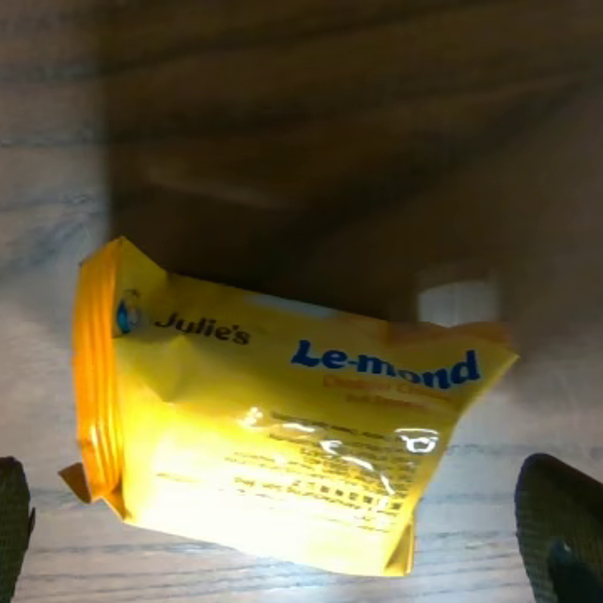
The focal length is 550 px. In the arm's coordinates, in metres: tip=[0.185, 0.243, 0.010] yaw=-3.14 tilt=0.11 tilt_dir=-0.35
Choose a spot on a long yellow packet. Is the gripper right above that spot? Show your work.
Long yellow packet: pixel (272, 407)
Where the gripper would land: (263, 498)
Gap right in the image ≈ 0.002 m
Gap up in the image ≈ 0.021 m
Image right, in the arm's axes = (cos(yaw), sin(yaw)) = (cos(-3.14), sin(-3.14)) = (-1.000, -0.002)
Image up, in the arm's axes = (-sin(yaw), cos(yaw)) = (0.002, -1.000)
Move = gap right × image right + gap up × image up = 0.002 × (-1.000, -0.002) + 0.021 × (0.002, -1.000) = (-0.002, -0.021) m
Goal = tip + move = (0.185, 0.243) + (-0.002, -0.021) = (0.183, 0.222) m
Length of the move = √((-0.002)² + (-0.021)²) = 0.021 m
Lined up (within 0.02 m)? 0.021 ≥ 0.02, so no
